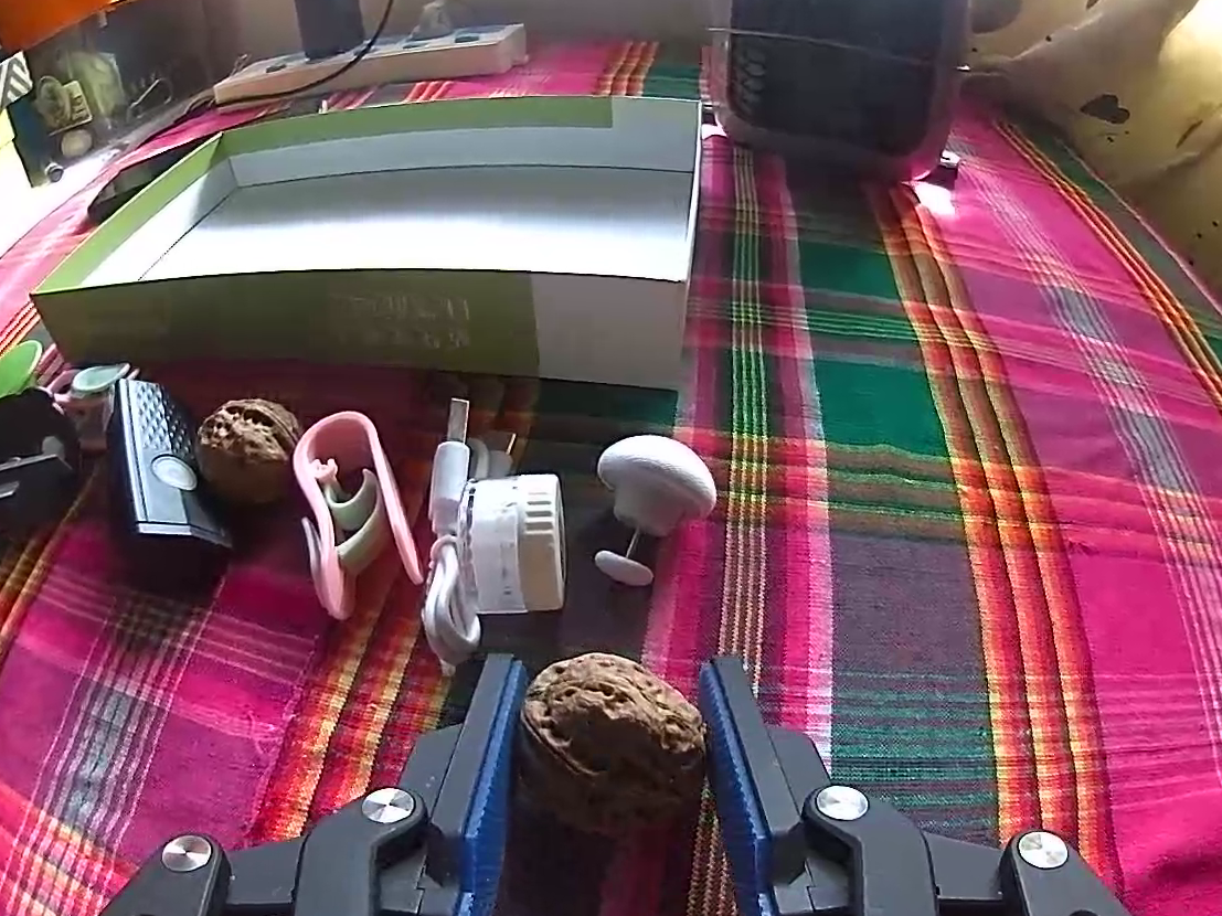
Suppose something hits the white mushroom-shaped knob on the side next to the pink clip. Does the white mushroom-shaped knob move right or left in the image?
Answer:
right
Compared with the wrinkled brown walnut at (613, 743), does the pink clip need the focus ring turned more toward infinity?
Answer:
yes
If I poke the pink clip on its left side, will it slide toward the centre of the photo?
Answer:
yes
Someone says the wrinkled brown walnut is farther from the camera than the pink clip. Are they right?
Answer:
no
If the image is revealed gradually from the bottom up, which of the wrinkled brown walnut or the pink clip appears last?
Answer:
the pink clip
